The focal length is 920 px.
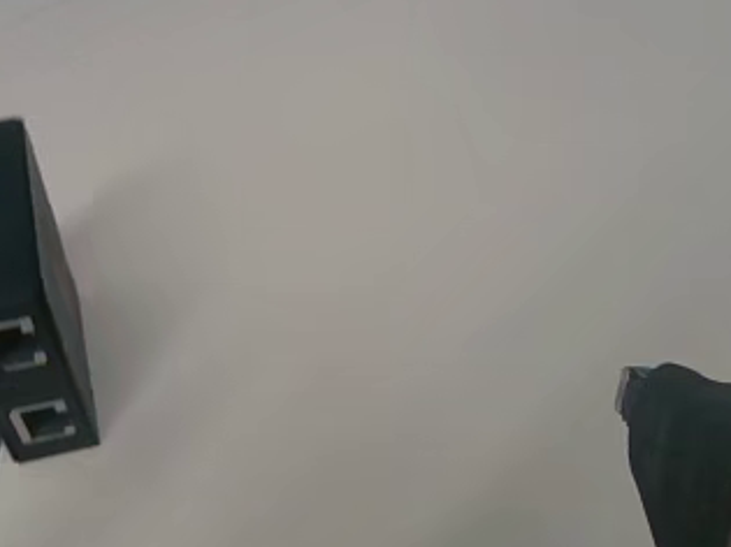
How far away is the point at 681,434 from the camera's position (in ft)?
0.301

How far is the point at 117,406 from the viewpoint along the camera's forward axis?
0.188m

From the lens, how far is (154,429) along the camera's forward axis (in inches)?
7.19

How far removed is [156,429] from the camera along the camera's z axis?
7.19 inches

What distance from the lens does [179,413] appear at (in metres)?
0.185

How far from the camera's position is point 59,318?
168mm

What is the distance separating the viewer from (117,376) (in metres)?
0.193

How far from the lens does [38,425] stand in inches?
6.88
